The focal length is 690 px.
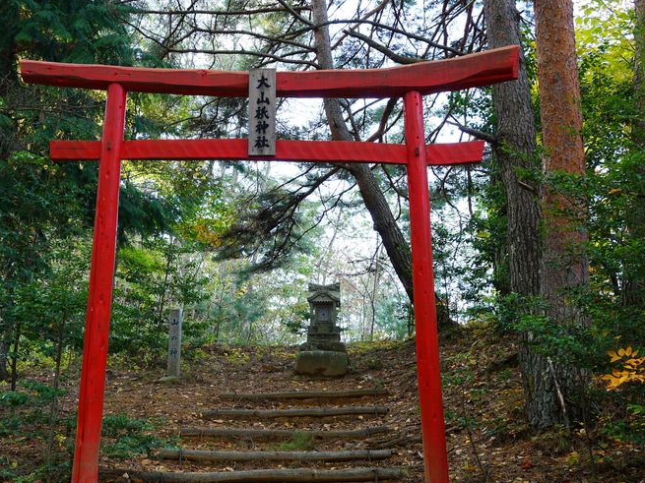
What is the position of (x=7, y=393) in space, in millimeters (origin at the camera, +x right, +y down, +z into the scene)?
(-2516, 1222, 5323)

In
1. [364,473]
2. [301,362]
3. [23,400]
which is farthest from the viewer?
[301,362]

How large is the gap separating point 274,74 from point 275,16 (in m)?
6.62

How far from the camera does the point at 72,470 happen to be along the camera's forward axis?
5.36 meters

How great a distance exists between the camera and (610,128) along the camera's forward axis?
5.06 meters

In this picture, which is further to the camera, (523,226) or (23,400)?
(523,226)

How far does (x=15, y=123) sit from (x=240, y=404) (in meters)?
4.66

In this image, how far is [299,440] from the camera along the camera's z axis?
7579 millimetres

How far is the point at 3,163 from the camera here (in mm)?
6790

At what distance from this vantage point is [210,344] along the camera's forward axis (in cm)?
1299

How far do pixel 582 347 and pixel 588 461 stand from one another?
1123 mm

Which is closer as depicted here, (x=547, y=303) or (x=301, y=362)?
(x=547, y=303)

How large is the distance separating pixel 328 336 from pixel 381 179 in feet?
9.12

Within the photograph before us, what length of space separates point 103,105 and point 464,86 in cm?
407

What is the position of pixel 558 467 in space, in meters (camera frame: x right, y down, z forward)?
(1.80, 1.74, 5.51)

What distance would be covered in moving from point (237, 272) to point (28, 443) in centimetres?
551

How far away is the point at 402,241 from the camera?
401 inches

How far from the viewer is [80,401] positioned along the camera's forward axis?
5.24 m

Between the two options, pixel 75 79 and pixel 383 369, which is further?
pixel 383 369

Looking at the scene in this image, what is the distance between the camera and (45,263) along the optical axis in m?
6.77

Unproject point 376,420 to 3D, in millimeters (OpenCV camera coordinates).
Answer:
(646, 2177, 8502)

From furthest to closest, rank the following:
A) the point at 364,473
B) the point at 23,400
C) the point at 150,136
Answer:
the point at 150,136
the point at 364,473
the point at 23,400

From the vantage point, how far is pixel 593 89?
6.35 meters
